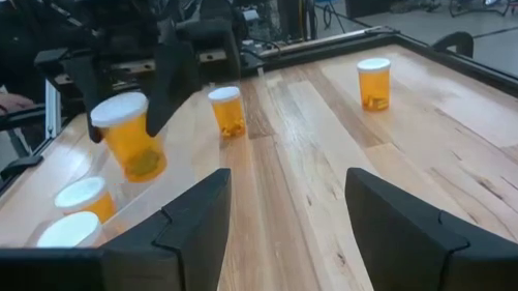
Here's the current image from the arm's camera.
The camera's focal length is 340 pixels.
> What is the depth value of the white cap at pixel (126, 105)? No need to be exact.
The z-distance from the camera to the white cap at pixel (126, 105) is 11 in.
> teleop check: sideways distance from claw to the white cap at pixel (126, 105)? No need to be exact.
To line the gripper up with the white cap at pixel (126, 105), it needs to move 5 in left.
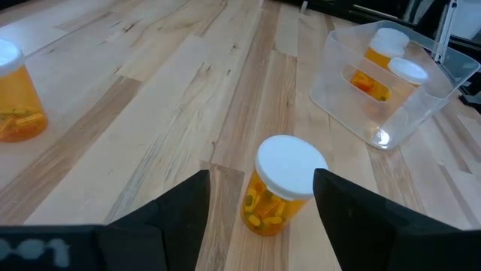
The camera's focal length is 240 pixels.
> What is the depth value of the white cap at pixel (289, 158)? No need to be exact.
The z-distance from the camera to the white cap at pixel (289, 158) is 6 in.
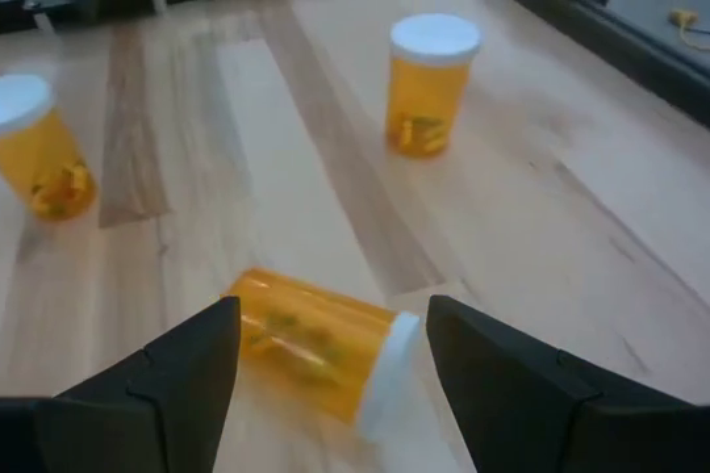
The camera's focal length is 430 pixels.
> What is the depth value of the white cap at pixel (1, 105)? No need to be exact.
The z-distance from the camera to the white cap at pixel (1, 105) is 8 in.
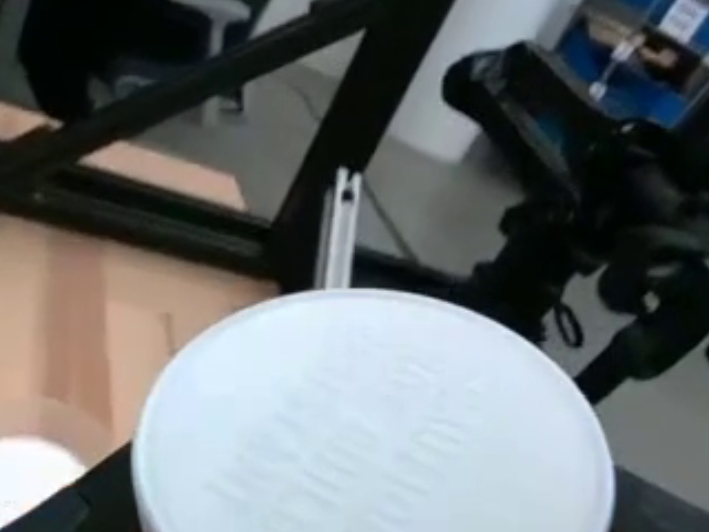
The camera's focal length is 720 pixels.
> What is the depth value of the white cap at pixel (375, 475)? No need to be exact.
The z-distance from the camera to the white cap at pixel (375, 475) is 3 in.
